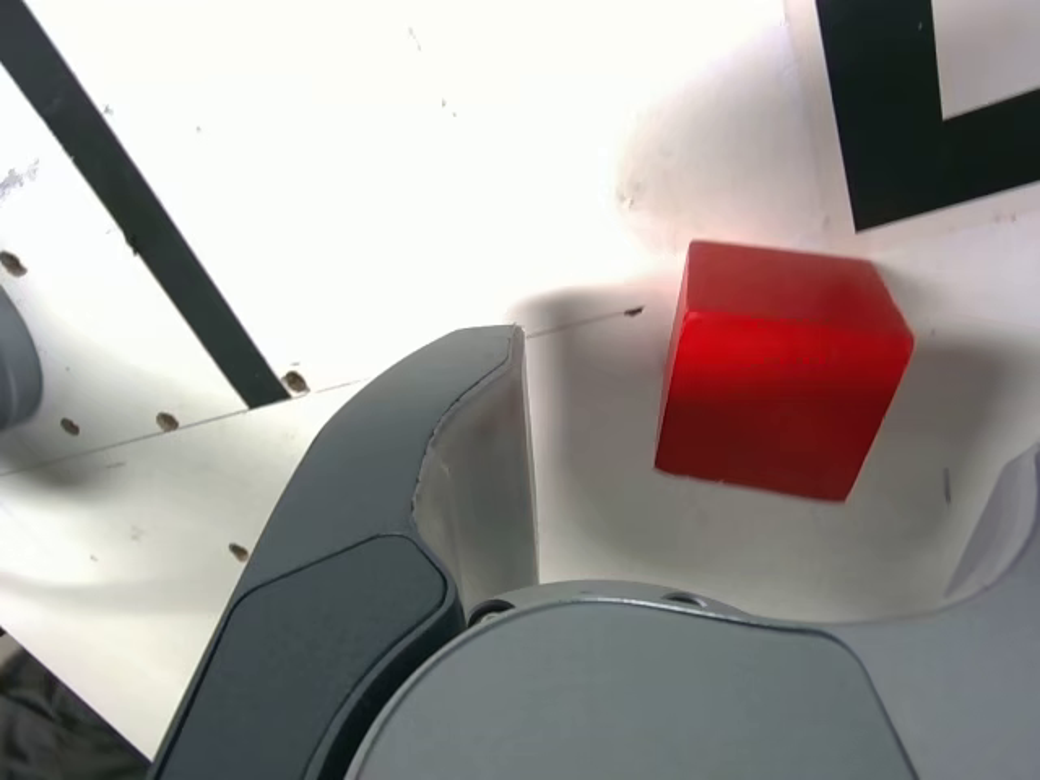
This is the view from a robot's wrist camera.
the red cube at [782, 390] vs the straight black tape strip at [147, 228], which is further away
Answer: the straight black tape strip
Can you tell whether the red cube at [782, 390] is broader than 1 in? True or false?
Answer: true
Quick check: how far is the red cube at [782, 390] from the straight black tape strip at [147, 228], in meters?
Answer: 0.180 m
